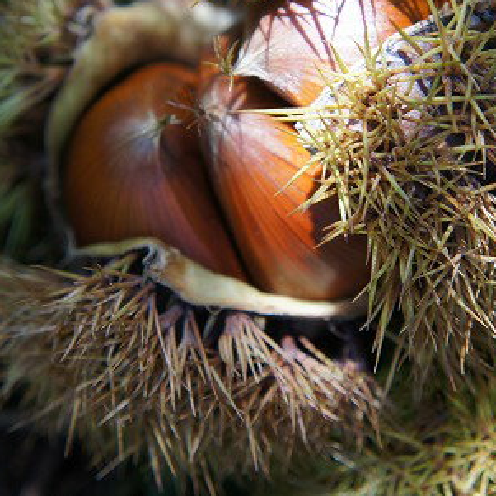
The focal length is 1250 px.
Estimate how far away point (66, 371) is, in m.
0.141
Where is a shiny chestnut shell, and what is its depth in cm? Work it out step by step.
Location: (274, 196)
Endpoints: (210, 76), (328, 299)
Span in the image = √((328 − 210)² + (299 − 76)²) = 252 px
True span ≈ 2.7 cm
Depth = focal length × true span ÷ span in the image = 1250 × 2.7 ÷ 252 = 13.4 cm
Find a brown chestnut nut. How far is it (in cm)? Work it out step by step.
Location: (145, 170)
Endpoints: (114, 86), (215, 271)
Span in the image = √((215 − 114)² + (271 − 86)²) = 211 px
True span ≈ 2.4 cm
Depth = focal length × true span ÷ span in the image = 1250 × 2.4 ÷ 211 = 14.2 cm
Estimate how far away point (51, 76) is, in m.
0.151
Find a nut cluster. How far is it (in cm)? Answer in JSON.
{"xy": [239, 142], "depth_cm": 13.1}
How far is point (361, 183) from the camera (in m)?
0.122
